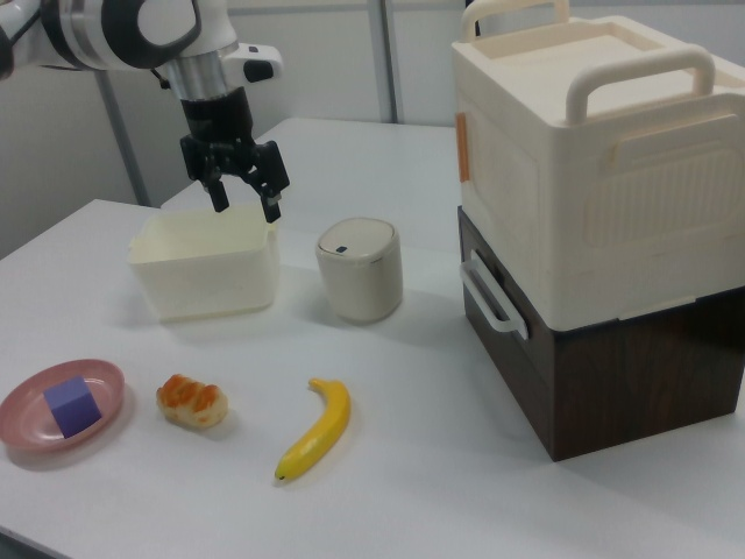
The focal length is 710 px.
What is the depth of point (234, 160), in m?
0.846
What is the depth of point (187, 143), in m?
0.884
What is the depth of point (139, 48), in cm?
68.0
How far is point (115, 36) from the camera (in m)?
0.666
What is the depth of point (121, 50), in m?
0.676
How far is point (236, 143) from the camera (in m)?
0.835
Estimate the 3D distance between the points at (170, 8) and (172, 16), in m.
0.008
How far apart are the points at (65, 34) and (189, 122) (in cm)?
16.9
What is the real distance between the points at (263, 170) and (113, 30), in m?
0.229
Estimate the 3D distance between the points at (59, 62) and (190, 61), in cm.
13.2
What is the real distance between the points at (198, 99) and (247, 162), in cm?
9.1
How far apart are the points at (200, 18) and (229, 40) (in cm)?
4.5
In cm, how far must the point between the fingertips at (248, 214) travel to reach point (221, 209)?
4.4
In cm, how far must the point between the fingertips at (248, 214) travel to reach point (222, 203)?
4.5
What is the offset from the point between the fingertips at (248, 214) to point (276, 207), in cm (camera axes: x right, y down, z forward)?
4.2, -0.5, -4.2
